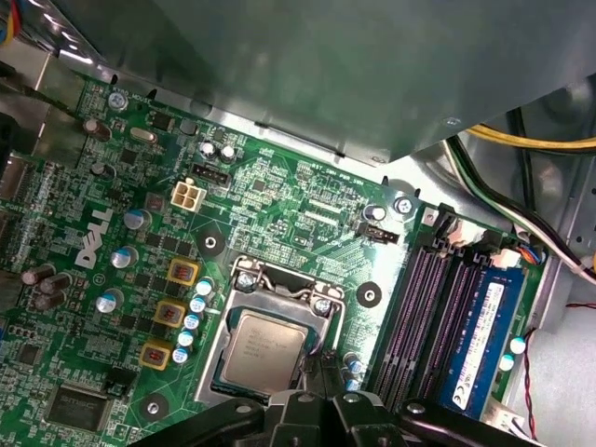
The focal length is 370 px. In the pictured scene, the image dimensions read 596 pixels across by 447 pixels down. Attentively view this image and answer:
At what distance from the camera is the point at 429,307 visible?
6.61 inches

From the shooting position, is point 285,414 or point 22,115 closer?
point 285,414

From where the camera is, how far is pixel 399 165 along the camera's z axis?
18.1 cm

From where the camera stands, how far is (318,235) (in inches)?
6.55

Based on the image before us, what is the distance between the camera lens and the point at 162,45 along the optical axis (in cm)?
11.9

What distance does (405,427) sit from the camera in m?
0.096

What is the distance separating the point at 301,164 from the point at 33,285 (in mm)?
123

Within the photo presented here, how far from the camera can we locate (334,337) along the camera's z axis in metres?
0.167

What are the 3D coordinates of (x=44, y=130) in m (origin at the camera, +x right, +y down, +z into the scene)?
(-0.087, -0.033, 0.125)

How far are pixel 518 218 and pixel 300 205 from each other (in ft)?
0.338

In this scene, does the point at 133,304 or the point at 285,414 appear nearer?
the point at 285,414

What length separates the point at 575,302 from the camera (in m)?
0.196

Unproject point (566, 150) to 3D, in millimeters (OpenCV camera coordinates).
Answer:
(104, -30, 141)

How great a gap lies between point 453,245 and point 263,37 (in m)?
0.116

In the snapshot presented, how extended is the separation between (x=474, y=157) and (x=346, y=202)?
7.3cm

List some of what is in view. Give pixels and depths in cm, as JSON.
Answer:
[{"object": "cpu", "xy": [265, 349], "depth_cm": 15.7}, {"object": "green motherboard", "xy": [280, 206], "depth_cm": 16.4}, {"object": "blue module", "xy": [484, 326], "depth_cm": 15.3}]

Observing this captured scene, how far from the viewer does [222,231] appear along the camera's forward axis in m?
0.161

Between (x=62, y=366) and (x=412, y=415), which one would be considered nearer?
(x=412, y=415)
